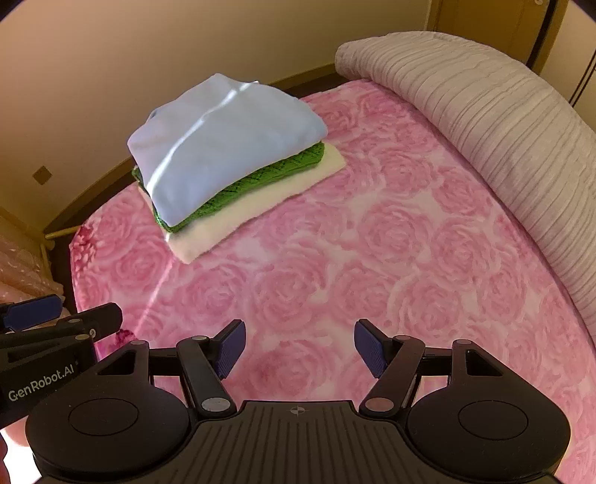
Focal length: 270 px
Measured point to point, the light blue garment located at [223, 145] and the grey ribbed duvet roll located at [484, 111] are 20 in apart.
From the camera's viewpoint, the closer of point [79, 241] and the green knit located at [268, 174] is the green knit located at [268, 174].
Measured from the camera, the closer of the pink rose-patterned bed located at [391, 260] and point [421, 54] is the pink rose-patterned bed located at [391, 260].
